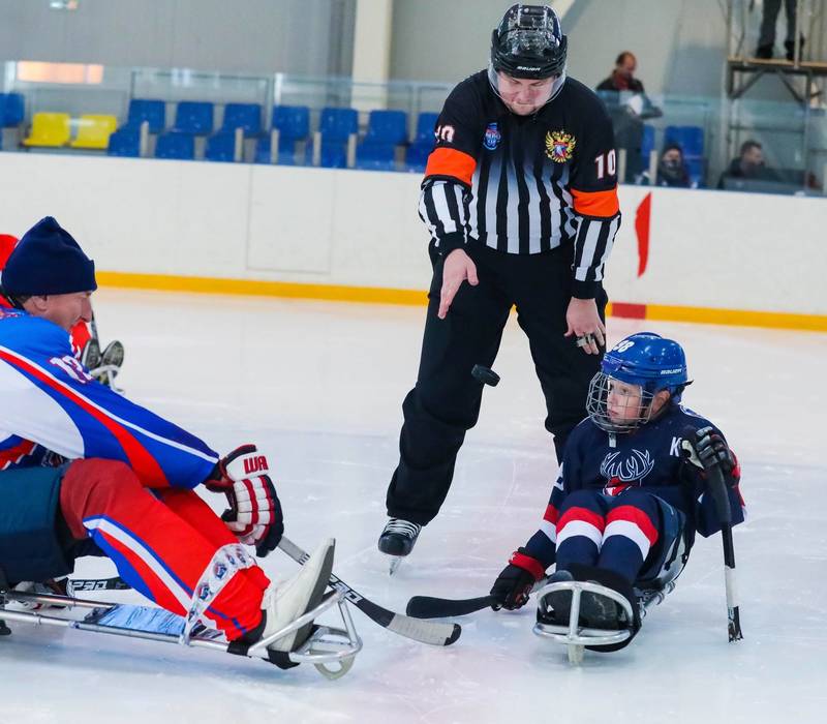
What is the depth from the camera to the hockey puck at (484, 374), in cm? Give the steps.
Opposite edges: (471, 371), (500, 380)
Real size across the view ≈ 6.1 cm
Size in pixels = √((500 − 471)² + (380 − 371)²) = 30 px
Focal length ≈ 2680 px
Distance from the camera = focal length × real size ÷ size in pixels = 2680 × 6.1 ÷ 30 = 544.9 cm
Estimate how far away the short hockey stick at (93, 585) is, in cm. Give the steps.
Opposite edges: (66, 587), (126, 584)
Real size across the view ≈ 10.4 cm
Size in pixels = √((126 − 66)² + (587 − 584)²) = 60 px
Distance from the camera = focal length × real size ÷ size in pixels = 2680 × 10.4 ÷ 60 = 464.5 cm
